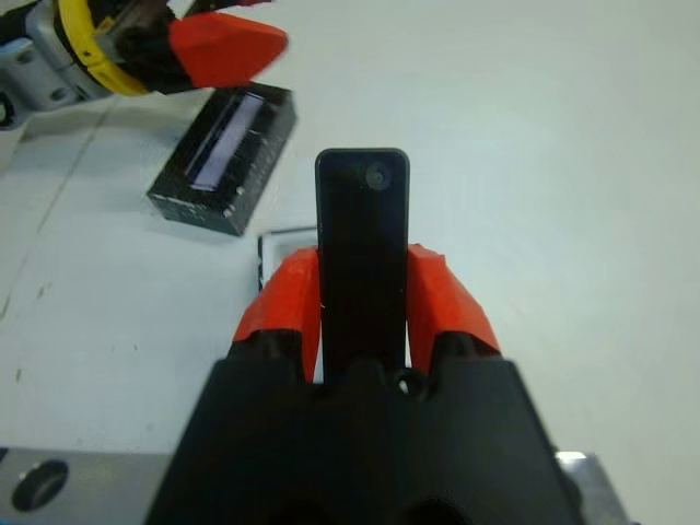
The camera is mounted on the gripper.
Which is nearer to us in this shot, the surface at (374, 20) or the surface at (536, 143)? the surface at (536, 143)
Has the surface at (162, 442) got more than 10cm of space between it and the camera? yes
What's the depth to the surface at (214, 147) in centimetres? 21.3cm
